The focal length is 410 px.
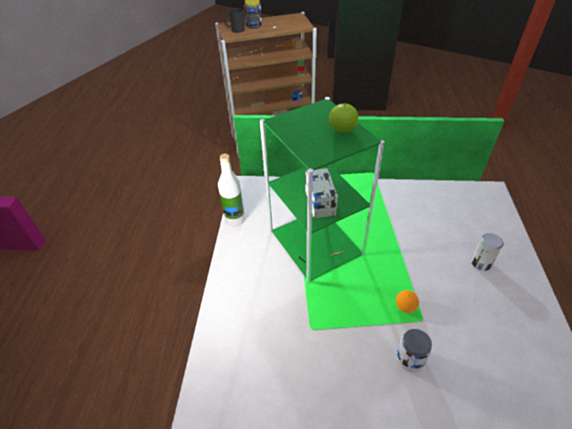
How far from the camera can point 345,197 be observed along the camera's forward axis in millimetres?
1282

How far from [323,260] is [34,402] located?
1.355m

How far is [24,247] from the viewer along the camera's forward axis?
2249mm

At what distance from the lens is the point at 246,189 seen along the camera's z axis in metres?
1.682

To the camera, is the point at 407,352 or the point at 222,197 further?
the point at 222,197

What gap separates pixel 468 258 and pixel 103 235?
1.905 meters

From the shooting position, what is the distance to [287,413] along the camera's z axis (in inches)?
42.35

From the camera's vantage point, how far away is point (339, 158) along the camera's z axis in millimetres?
1044

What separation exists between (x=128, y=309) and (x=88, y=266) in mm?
389

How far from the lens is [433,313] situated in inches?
49.85

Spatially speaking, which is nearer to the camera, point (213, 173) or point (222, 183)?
point (222, 183)

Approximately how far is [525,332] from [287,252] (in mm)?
770

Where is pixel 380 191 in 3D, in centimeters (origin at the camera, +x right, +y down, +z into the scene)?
(37.7, -9.1, 164.7)

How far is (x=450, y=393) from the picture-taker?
109.8 cm

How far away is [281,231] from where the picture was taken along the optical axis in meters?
1.509

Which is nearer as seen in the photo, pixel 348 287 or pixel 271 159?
pixel 348 287

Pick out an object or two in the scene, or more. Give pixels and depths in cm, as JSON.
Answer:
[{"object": "bottle", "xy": [231, 194], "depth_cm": 142.2}, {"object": "can", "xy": [487, 251], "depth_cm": 130.1}, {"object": "box", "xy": [323, 194], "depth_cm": 117.7}, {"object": "jar", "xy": [414, 349], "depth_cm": 107.7}]

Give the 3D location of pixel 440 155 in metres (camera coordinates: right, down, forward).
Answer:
(0.696, -0.264, 1.858)
